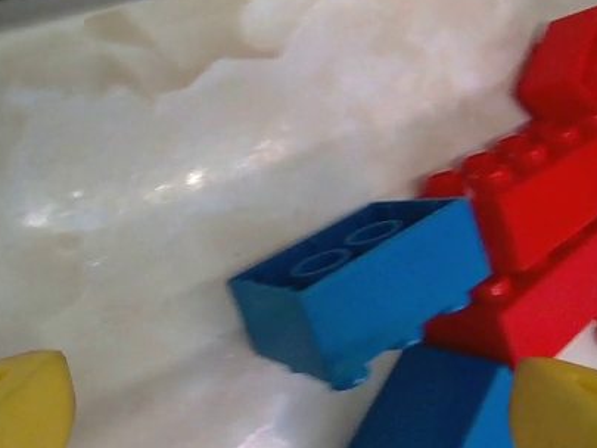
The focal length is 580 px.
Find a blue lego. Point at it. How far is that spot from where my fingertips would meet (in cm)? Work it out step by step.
Where the fingertips would meet: at (291, 384), depth ≈ 9.4 cm
Blue lego: at (353, 292), depth ≈ 11.2 cm
Forward = object depth - fingertip depth = 11.2 - 9.4 = 1.8 cm
Right of the fingertips ≈ 1.2 cm
Down from the fingertips ≈ -1.1 cm
Total distance = sqrt(forward^2 + right^2 + down^2) = sqrt(1.8^2 + 1.2^2 + (-1.1)^2) = 2.4 cm
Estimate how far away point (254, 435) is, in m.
0.132
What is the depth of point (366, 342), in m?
0.112
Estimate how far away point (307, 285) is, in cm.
11.8
